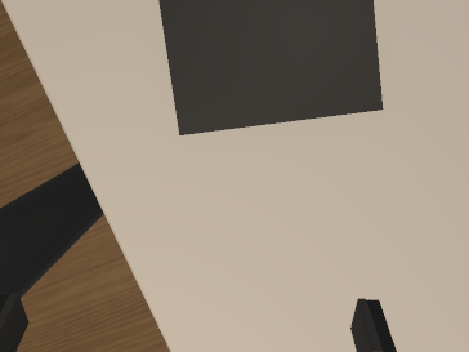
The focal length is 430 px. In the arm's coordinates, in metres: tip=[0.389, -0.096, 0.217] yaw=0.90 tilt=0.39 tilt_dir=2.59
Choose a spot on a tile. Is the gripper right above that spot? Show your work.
Tile: at (268, 14)
Going straight down, the gripper lands at: (220, 184)
Error right in the image ~ 0.023 m
Error up in the image ~ 0.090 m
Image right, in the arm's axes = (cos(yaw), sin(yaw)) = (cos(0.90), sin(0.90)) = (0.622, 0.783)
Image up, in the arm's axes = (-sin(yaw), cos(yaw)) = (-0.783, 0.622)
Move = error right * image right + error up * image up = 0.023 * (0.622, 0.783) + 0.090 * (-0.783, 0.622) = (-0.056, 0.074) m
Target = tip + move = (0.389, -0.096) + (-0.056, 0.074) = (0.333, -0.022) m
Length of the move = sqrt((-0.056)**2 + 0.074**2) = 0.093 m
Lined up (within 0.02 m)? 0.093 >= 0.02, so no
